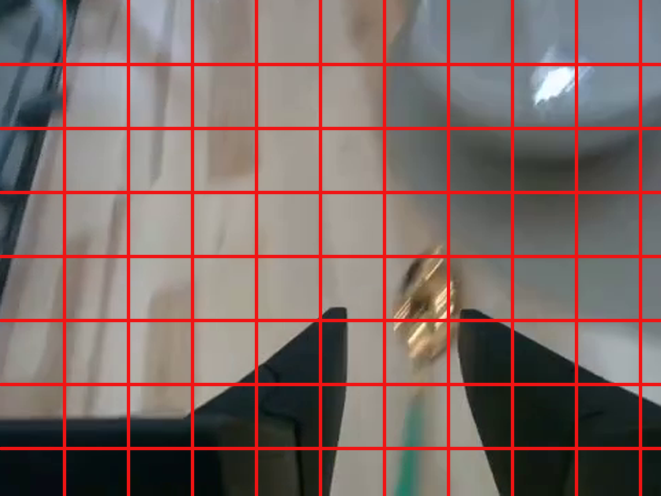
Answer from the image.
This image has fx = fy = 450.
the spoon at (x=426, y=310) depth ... 23.8 cm.
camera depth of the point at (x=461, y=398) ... 21.3 cm.
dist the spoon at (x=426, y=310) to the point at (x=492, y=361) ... 15.7 cm.
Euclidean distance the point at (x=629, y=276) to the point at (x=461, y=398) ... 10.2 cm.
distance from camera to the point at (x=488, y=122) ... 20.9 cm.
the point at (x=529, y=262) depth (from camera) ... 23.0 cm.
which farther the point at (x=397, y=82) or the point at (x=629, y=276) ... The point at (x=397, y=82).
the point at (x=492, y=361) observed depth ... 8.3 cm.
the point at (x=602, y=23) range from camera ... 28.4 cm.
